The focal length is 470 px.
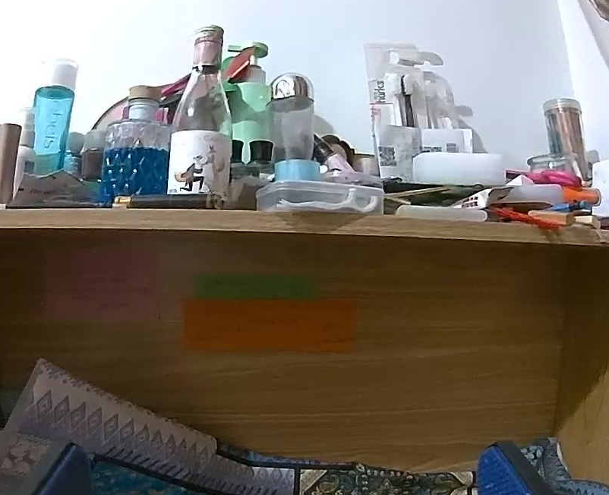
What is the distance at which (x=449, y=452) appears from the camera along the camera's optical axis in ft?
1.849

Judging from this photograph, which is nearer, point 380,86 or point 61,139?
point 61,139

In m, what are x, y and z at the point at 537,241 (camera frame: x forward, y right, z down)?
(0.358, 0.195, -0.010)

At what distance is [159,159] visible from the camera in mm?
362

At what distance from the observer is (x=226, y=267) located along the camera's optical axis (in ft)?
1.751

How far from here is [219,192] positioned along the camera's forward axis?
1.173ft

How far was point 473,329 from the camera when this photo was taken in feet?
1.874

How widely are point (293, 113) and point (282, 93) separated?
0.079 feet

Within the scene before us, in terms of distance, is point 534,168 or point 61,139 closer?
point 61,139

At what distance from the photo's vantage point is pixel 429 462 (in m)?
0.560

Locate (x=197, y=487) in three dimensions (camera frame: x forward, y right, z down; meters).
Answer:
(0.431, -0.111, 0.247)

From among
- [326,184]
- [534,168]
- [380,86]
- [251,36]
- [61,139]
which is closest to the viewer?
[326,184]

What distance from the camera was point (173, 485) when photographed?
40.8 cm

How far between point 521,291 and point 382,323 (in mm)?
203

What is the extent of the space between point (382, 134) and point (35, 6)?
0.512 m

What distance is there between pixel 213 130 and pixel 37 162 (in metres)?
0.181

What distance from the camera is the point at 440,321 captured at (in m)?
0.565

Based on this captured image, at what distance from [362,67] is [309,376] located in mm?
399

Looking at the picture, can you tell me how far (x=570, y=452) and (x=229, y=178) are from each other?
1.846ft

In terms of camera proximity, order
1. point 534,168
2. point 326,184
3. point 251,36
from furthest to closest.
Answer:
point 251,36
point 534,168
point 326,184

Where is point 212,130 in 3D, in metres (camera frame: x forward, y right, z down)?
(0.361, -0.072, -0.095)

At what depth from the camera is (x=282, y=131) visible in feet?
1.455
